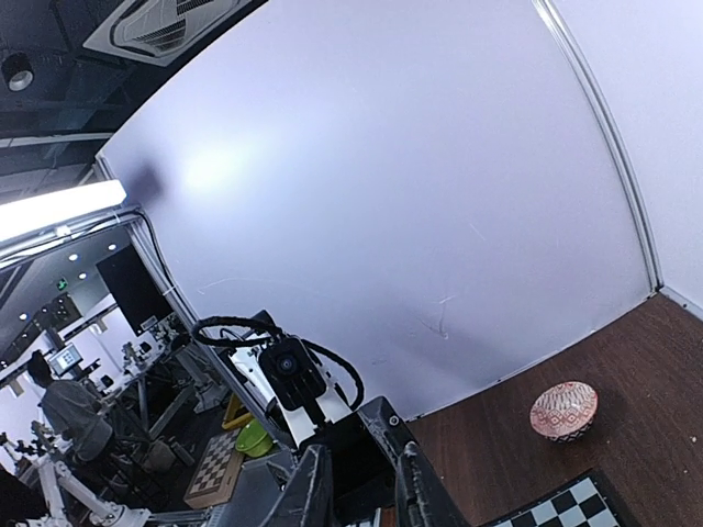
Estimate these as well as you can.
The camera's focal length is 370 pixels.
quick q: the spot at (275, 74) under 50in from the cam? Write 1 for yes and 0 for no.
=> 1
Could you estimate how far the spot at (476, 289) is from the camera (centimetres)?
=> 74.0cm
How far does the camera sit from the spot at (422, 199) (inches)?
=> 27.5in
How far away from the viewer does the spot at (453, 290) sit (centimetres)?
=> 74.5cm
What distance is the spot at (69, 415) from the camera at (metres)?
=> 1.976m
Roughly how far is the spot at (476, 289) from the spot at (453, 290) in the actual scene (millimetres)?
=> 49mm
